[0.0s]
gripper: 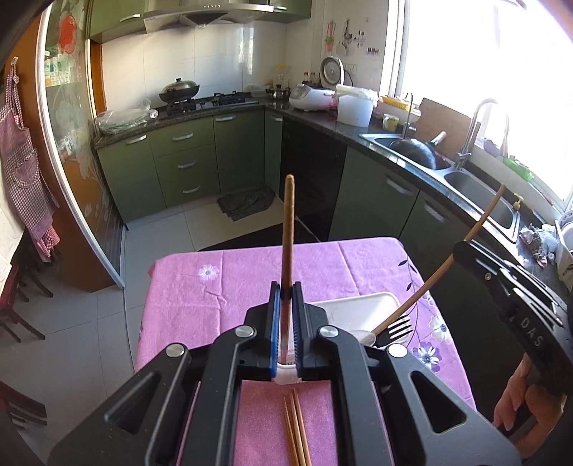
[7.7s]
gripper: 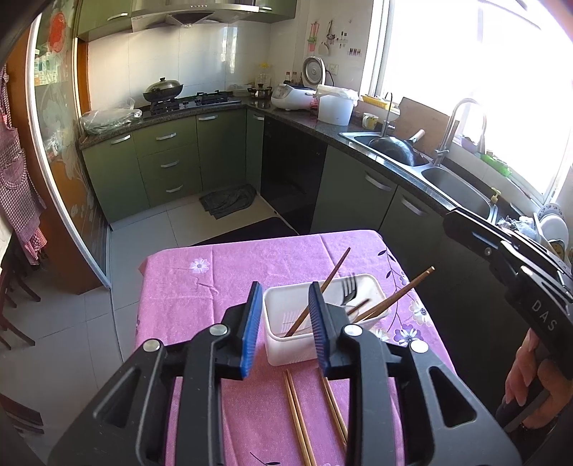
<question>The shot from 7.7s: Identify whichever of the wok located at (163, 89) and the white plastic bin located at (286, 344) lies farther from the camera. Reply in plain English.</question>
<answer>Of the pair the wok located at (163, 89) and the white plastic bin located at (286, 344), the one farther out is the wok.</answer>
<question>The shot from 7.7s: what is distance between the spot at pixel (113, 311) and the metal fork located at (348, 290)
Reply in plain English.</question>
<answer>In the real scene, the spot at pixel (113, 311) and the metal fork located at (348, 290) are separated by 1.374 m, point to point.</answer>
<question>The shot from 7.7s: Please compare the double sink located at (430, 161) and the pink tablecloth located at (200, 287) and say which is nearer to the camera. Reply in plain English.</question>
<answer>When the double sink located at (430, 161) and the pink tablecloth located at (200, 287) are compared by distance to the camera, the closer is the pink tablecloth.</answer>
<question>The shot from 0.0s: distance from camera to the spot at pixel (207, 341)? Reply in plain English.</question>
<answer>The spot at pixel (207, 341) appears at a camera distance of 0.323 m.</answer>
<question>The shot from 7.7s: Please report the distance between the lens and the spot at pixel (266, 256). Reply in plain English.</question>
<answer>The spot at pixel (266, 256) is at a depth of 0.487 m.</answer>
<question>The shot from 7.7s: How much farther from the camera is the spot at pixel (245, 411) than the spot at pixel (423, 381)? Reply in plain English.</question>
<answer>The extra depth of the spot at pixel (245, 411) over the spot at pixel (423, 381) is 0.200 m.</answer>
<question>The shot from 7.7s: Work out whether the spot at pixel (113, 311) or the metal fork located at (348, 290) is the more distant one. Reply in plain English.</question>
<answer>Between the spot at pixel (113, 311) and the metal fork located at (348, 290), the object deeper in the scene is the spot at pixel (113, 311).</answer>
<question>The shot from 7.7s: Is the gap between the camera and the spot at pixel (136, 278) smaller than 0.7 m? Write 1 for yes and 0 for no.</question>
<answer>0</answer>
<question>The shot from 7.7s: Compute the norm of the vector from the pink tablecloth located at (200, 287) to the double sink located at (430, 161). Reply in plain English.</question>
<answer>Straight-line distance, the pink tablecloth located at (200, 287) to the double sink located at (430, 161): 1.158 m.</answer>
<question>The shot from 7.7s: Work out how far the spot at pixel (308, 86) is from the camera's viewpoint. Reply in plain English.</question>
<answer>Measured from the camera, the spot at pixel (308, 86) is 1.357 m away.</answer>
